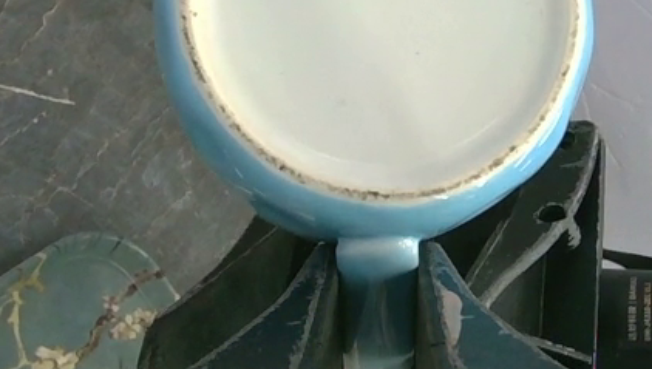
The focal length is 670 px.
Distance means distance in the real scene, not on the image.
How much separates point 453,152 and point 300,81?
2.9 centimetres

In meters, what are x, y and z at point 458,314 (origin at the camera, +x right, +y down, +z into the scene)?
(0.020, 0.020, 0.099)

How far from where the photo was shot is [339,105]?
11.4cm

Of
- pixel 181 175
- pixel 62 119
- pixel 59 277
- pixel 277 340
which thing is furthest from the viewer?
pixel 181 175

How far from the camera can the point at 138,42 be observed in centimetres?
48.4

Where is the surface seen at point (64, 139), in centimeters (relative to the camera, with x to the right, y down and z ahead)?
(-16.2, -2.8, 43.1)

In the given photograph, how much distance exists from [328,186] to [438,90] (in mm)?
25

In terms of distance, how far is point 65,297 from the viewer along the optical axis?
1.315ft

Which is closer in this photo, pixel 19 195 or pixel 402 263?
pixel 402 263

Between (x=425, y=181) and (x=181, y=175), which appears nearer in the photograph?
(x=425, y=181)

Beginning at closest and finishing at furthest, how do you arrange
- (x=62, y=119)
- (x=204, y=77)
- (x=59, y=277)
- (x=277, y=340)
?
(x=277, y=340)
(x=204, y=77)
(x=59, y=277)
(x=62, y=119)

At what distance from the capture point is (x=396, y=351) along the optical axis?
133 mm

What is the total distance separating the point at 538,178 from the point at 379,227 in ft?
0.345

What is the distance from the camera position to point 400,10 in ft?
0.380

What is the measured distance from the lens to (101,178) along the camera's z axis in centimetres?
44.0

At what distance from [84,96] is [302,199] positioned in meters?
0.370

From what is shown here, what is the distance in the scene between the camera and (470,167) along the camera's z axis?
0.368ft

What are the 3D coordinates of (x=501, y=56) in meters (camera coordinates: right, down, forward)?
(0.031, -0.023, 0.115)

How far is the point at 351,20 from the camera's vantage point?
0.379ft

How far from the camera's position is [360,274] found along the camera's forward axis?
4.90 inches

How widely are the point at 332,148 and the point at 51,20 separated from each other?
39.0cm

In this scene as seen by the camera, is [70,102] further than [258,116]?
Yes

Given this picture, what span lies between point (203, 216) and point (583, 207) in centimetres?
31.9
